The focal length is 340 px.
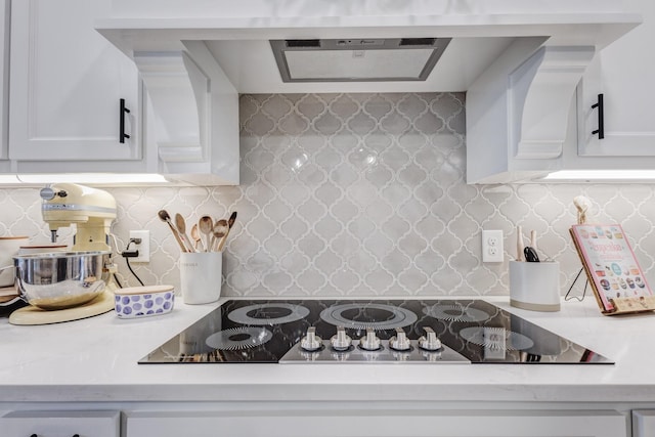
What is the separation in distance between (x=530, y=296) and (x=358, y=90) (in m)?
0.90

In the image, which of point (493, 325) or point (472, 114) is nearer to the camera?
point (493, 325)

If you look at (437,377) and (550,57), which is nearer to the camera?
(437,377)

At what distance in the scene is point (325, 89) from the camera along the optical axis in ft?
4.04

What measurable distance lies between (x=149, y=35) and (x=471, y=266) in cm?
124

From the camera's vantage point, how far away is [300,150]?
1286 millimetres

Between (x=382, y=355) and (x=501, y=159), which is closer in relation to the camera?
(x=382, y=355)

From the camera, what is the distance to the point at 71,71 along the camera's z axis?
3.18 ft

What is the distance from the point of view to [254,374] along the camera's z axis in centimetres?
62

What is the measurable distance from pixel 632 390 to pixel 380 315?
57 centimetres

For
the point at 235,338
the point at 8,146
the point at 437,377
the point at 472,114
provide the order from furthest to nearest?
the point at 472,114 → the point at 8,146 → the point at 235,338 → the point at 437,377

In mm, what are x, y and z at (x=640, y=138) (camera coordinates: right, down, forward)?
(869, -222, 931)

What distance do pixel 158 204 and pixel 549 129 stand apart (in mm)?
1312

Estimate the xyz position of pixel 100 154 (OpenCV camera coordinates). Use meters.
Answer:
(-0.65, -0.18, 0.96)

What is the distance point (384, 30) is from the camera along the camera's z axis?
2.54 feet

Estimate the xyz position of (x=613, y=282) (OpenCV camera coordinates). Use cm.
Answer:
(87, 20, 102)

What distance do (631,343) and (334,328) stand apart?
2.28 ft

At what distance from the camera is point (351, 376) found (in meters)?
0.61

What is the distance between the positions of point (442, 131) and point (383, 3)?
2.02ft

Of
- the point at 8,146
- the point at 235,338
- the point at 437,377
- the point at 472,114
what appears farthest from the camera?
the point at 472,114

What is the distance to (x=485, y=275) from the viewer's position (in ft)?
4.15

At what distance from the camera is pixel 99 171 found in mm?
975

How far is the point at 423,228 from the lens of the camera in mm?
1274
